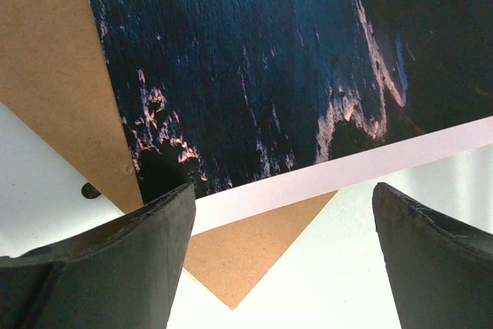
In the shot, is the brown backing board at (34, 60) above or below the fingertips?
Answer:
above
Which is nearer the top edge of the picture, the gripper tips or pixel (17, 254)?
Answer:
the gripper tips
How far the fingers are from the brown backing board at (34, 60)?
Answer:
~0.107 metres
